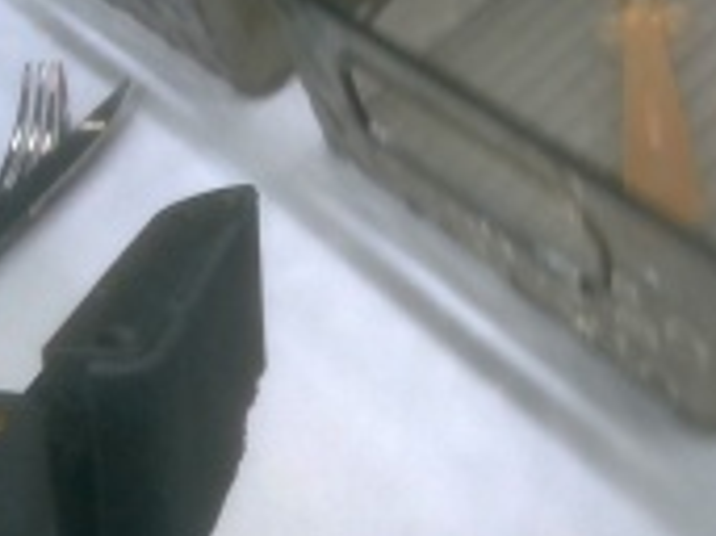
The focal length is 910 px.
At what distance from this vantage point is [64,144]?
0.305 metres

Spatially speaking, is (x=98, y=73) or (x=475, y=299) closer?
(x=475, y=299)

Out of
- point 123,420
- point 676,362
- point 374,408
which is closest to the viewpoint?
point 123,420

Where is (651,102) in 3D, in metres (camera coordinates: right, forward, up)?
(0.087, 0.261, 0.049)

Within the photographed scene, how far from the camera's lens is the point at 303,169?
0.928ft

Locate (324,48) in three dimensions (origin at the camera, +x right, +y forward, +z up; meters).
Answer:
(-0.008, 0.223, 0.055)

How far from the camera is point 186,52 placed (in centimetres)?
31.8

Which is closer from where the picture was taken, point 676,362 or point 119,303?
point 119,303

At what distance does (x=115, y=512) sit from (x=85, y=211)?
233mm

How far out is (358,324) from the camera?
24.9cm

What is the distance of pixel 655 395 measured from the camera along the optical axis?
0.702ft

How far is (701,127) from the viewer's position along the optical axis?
10.00 inches

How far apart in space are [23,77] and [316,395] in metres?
0.180

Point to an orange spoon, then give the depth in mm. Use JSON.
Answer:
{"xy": [651, 94], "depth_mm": 263}

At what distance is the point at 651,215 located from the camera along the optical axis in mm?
157

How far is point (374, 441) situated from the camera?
22.9 centimetres

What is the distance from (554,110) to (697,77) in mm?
44

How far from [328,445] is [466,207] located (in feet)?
0.225
